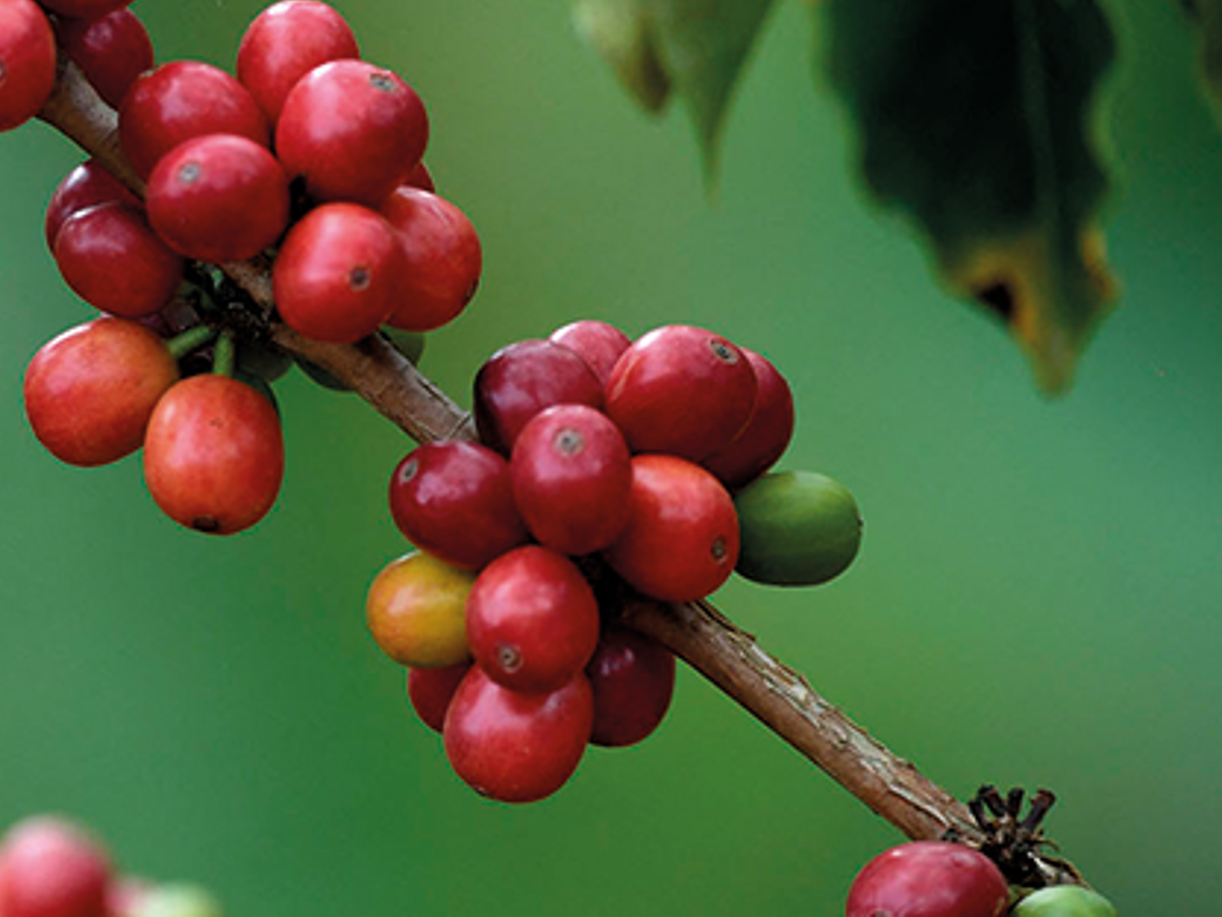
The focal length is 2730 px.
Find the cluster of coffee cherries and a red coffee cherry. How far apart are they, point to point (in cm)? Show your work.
Cluster of coffee cherries: at (586, 539), depth: about 26.8 cm
Red coffee cherry: at (98, 389), depth: about 27.9 cm
Gap across the image: about 5.0 cm
Depth gap = 27.9 - 26.8 = 1.1 cm
Straight-line distance = sqrt(gap across the image^2 + depth gap^2) = sqrt(5.0^2 + 1.1^2) = 5.1 cm
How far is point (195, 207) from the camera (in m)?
0.264
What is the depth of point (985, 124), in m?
0.363
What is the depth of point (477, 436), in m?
0.283
